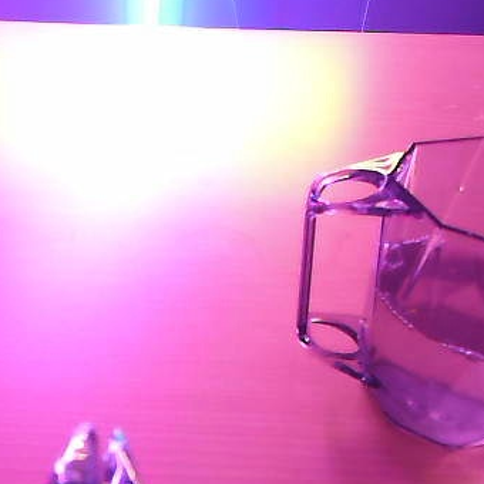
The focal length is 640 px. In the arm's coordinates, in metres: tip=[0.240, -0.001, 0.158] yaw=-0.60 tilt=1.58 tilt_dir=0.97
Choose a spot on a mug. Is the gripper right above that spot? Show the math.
Mug: pixel (466, 282)
Where the gripper would land: below the picture
Error right in the picture ≈ 0.109 m
Error up in the picture ≈ 0.111 m
Picture right, in the arm's axes = (cos(yaw), sin(yaw)) = (cos(-0.60), sin(-0.60)) = (0.825, -0.565)
Picture up, in the arm's axes = (-sin(yaw), cos(yaw)) = (0.565, 0.825)
Move = error right × picture right + error up × picture up = 0.109 × (0.825, -0.565) + 0.111 × (0.565, 0.825) = (0.153, 0.030) m
Target = tip + move = (0.240, -0.001) + (0.153, 0.030) = (0.393, 0.029) m
Length of the move = √(0.153² + 0.030²) = 0.156 m
Lined up (within 0.02 m)? 0.156 ≥ 0.02, so no
